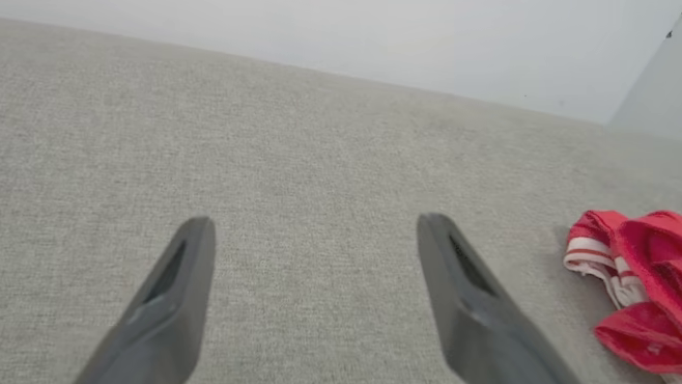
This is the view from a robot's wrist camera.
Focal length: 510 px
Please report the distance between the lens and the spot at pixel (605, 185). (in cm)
42
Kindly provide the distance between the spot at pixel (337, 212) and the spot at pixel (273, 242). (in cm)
5
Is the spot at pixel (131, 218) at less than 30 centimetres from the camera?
yes
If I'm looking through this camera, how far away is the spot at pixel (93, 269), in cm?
22
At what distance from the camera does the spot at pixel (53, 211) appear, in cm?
24
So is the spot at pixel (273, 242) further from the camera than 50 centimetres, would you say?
no
